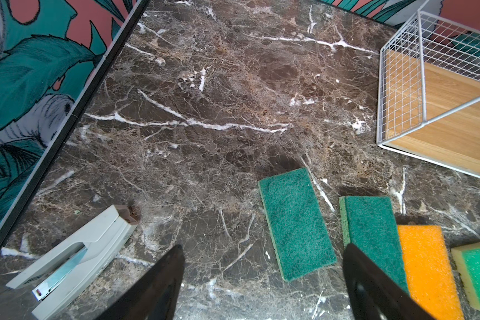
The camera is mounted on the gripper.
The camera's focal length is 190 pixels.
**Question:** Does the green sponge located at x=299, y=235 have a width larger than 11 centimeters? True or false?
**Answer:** False.

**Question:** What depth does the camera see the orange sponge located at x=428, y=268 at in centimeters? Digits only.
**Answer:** 25

